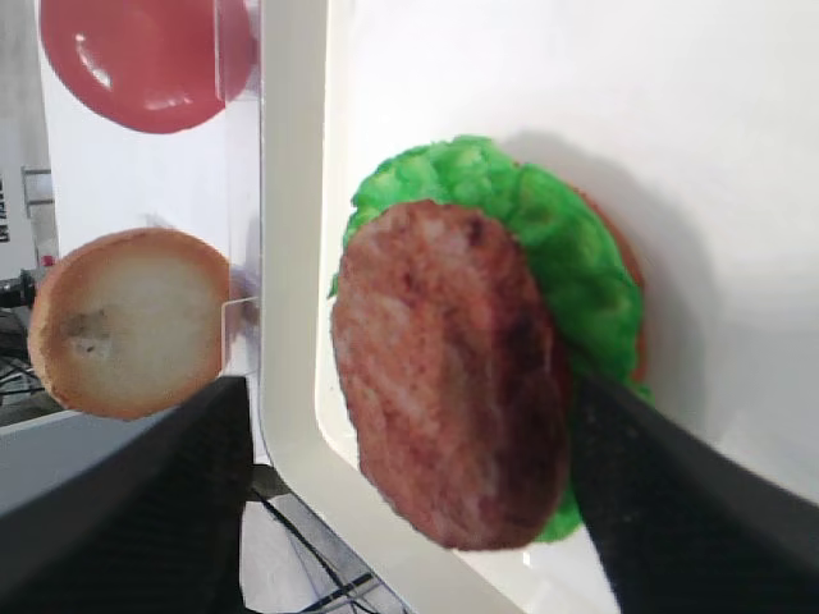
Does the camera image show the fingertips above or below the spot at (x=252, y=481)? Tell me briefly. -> In the camera image, the fingertips are above the spot at (x=252, y=481).
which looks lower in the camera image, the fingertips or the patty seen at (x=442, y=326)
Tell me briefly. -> The fingertips are lower in the camera image.
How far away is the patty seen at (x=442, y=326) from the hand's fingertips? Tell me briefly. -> Measured from the fingertips, the patty seen at (x=442, y=326) is 2.3 cm away.
